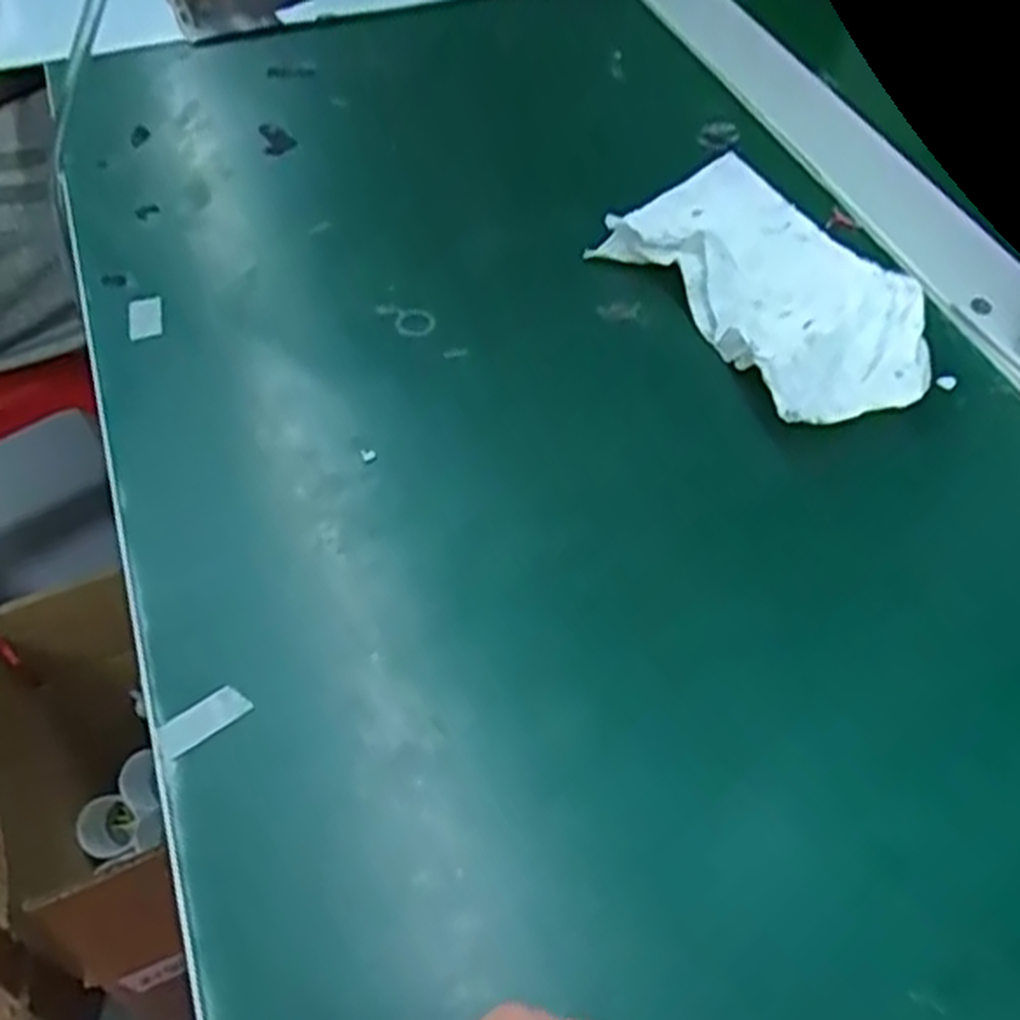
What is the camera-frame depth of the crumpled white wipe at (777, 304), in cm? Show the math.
Edges: (659, 194), (914, 403)
Actual size parallel to the image plane: about 11.7 cm
Size in the image = sqrt((914 - 659)^2 + (403 - 194)^2) = 330 px
Focal length: about 1010 px
Distance = focal length * actual size / size in the image = 1010 * 11.7 / 330 = 35.8 cm
